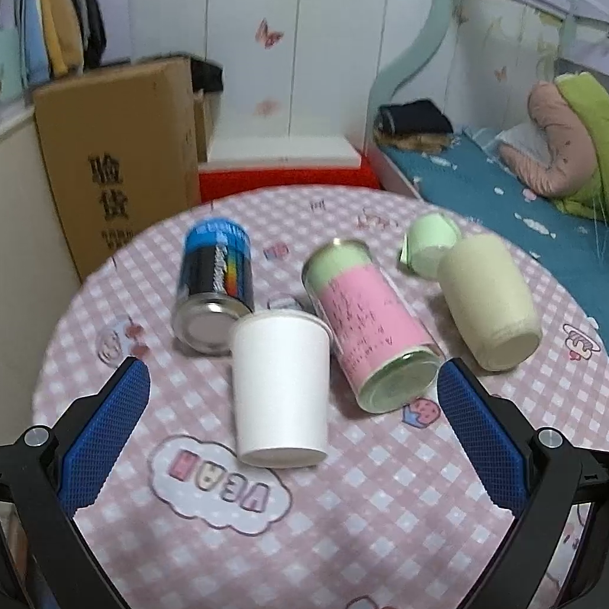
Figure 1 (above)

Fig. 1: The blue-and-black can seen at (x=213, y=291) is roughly fifty-nine millimetres across.
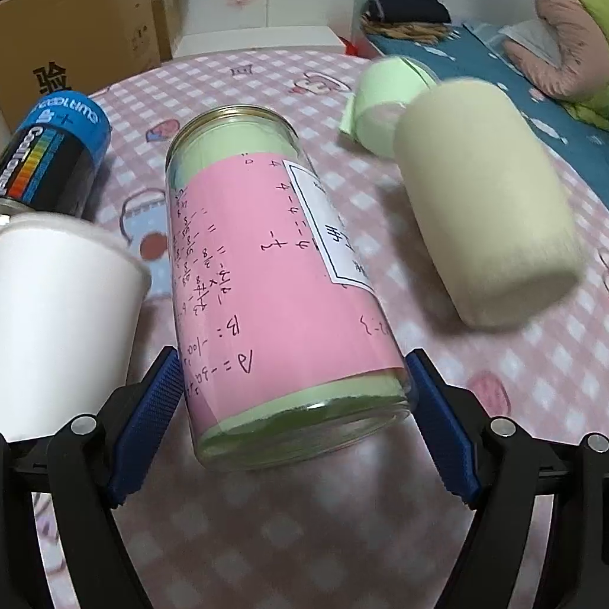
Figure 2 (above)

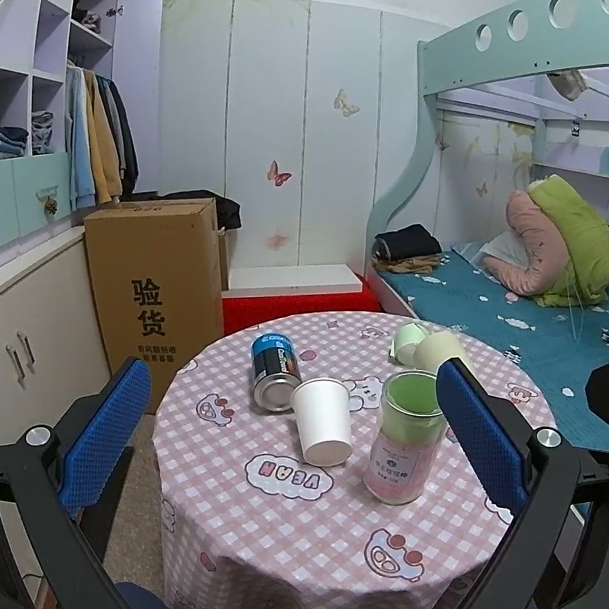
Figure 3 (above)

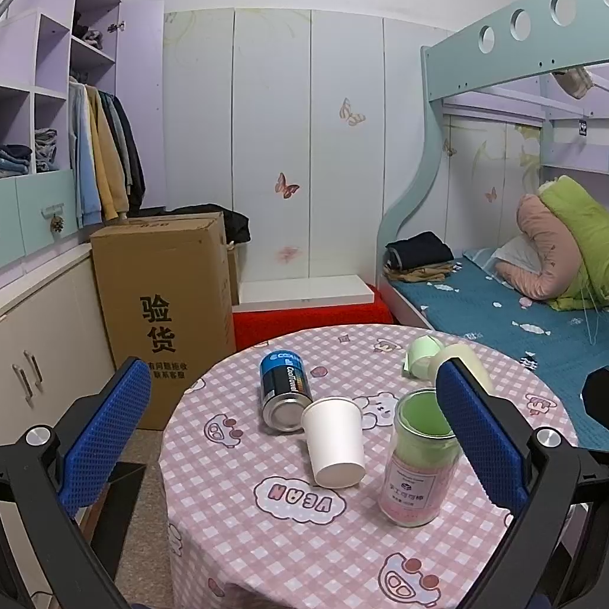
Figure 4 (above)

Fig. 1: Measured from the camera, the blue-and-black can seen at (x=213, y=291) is two hundred fifty-three millimetres away.
